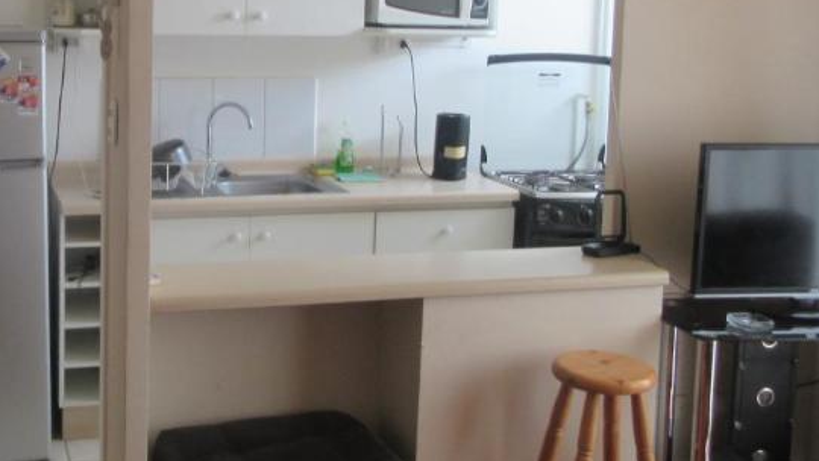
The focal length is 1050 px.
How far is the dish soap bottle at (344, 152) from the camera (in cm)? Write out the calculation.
Endpoints: (345, 128), (345, 176)
Physical span ≈ 21.0 cm
Apparent span = 176 − 128 = 48 px
Depth = focal length × physical span / apparent span = 1050 × 21.0 / 48 = 459.4 cm
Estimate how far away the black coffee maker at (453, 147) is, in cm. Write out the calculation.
Endpoints: (453, 112), (449, 181)
Physical span ≈ 29.8 cm
Apparent span = √((453 − 449)² + (181 − 112)²) = 69 px
Depth = focal length × physical span / apparent span = 1050 × 29.8 / 69 = 453.5 cm
